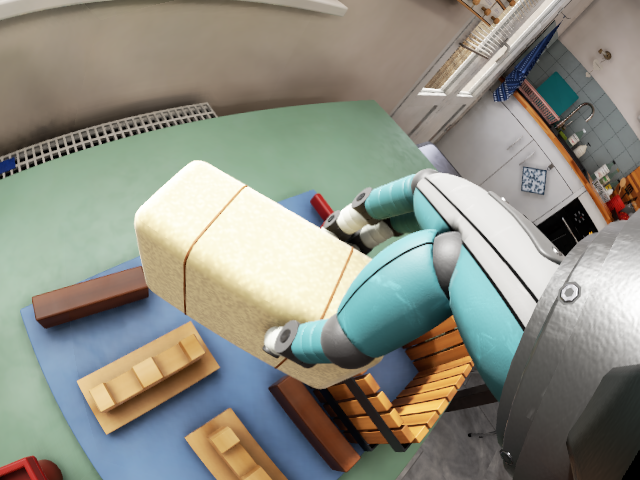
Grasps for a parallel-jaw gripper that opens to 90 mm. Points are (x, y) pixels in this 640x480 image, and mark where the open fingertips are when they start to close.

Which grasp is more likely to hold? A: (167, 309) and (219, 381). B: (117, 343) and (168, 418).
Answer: B

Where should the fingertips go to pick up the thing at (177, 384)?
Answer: [[129, 342], [170, 412]]

